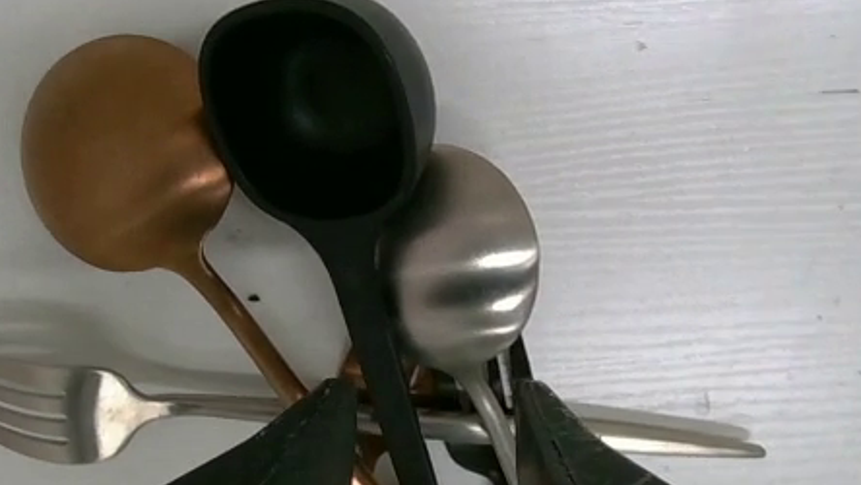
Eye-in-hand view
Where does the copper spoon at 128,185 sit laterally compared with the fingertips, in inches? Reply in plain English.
The lateral shift required before the jaws line up with the copper spoon at 128,185 is 2.5in to the left.
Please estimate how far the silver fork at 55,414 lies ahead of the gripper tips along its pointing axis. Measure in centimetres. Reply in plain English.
In the pointing direction, the distance still to close between the jaws and the silver fork at 55,414 is 2.0cm.
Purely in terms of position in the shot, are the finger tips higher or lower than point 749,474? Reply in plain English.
In the shot, the finger tips appear higher than point 749,474.
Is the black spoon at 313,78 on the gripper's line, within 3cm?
no
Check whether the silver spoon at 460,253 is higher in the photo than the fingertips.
Yes.
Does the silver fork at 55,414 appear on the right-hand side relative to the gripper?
no
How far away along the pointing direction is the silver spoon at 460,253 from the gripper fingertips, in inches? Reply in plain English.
The axial distance from the jaws to the silver spoon at 460,253 is 1.1in.
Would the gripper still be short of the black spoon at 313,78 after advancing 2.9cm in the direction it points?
yes
